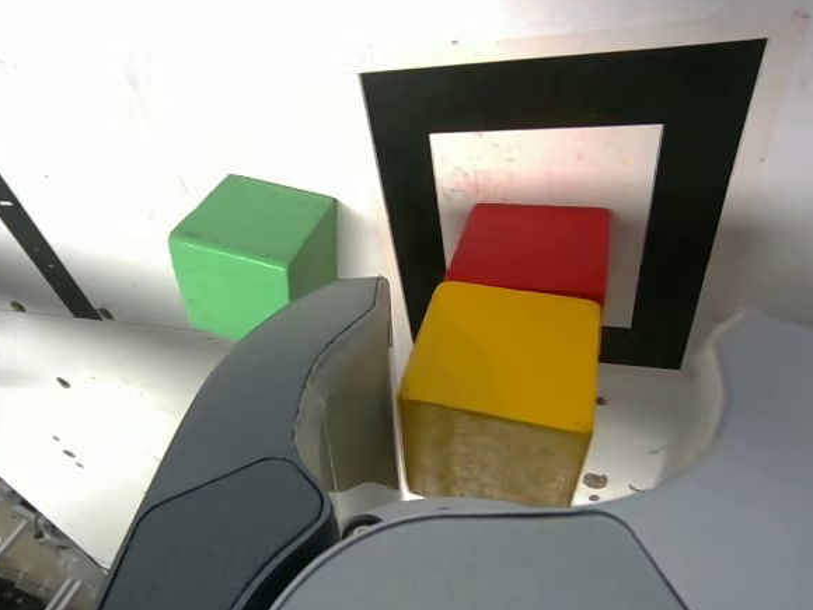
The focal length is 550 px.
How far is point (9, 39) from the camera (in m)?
0.18
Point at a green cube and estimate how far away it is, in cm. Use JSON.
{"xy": [254, 248], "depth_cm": 16.3}
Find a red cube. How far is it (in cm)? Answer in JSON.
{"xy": [537, 248], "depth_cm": 14.8}
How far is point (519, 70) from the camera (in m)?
0.14
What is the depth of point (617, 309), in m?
0.18
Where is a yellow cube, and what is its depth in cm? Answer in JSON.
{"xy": [496, 391], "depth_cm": 11.5}
